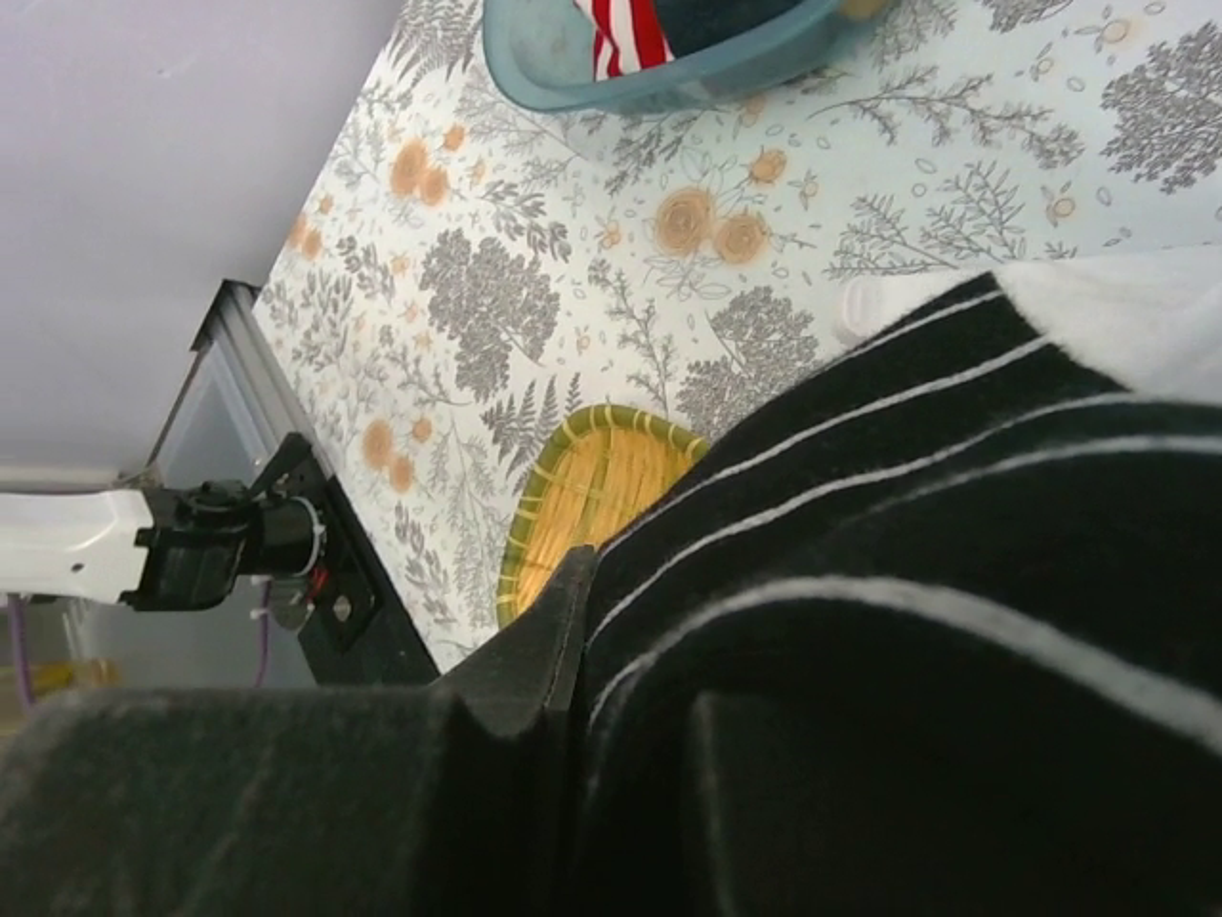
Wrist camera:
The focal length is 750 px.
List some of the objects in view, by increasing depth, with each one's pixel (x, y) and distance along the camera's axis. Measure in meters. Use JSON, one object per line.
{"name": "red striped cloth", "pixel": [629, 37], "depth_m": 0.406}
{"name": "yellow wicker basket", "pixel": [604, 467], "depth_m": 0.423}
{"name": "blue plastic basin", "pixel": [539, 52], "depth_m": 0.425}

